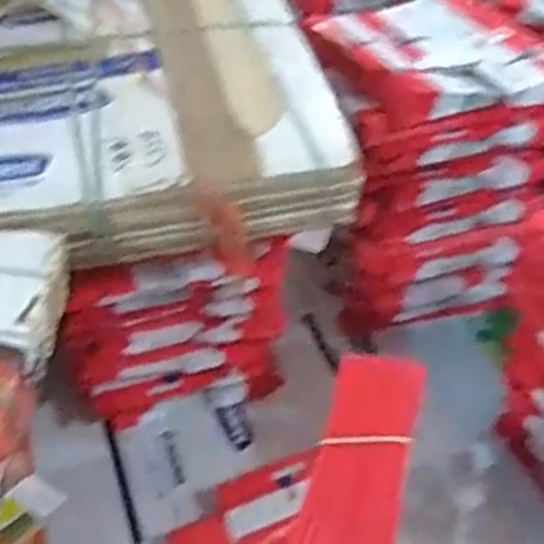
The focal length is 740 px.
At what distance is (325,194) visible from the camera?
909 millimetres

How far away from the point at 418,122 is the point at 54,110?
1.776ft

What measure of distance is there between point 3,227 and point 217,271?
12.59 inches

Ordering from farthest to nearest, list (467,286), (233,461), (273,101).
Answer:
1. (467,286)
2. (233,461)
3. (273,101)

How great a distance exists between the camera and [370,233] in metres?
1.25

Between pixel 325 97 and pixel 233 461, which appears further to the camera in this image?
pixel 233 461

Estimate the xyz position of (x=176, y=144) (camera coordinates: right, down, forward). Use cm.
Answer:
(-11.3, -15.1, 86.4)

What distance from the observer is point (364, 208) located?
1.22 metres

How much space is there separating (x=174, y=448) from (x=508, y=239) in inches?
26.77

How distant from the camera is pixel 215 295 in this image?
1111 mm

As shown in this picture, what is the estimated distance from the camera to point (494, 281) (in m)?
1.38

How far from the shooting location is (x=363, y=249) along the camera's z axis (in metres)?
1.26

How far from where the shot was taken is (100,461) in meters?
1.20

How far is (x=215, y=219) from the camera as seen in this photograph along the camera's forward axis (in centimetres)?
87.4

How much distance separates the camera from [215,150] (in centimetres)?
84.9

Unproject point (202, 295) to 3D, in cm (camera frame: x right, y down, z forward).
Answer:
(-10.6, 3.5, 110.4)

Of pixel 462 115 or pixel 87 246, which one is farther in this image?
pixel 462 115

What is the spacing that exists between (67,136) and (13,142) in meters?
0.07

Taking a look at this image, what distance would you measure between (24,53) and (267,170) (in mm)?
390

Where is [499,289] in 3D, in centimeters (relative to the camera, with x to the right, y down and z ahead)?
(40.8, 3.0, 139.0)

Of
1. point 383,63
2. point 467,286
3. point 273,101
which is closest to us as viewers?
point 273,101

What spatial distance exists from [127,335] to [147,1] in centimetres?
50.8

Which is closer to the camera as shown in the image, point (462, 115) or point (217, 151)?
point (217, 151)
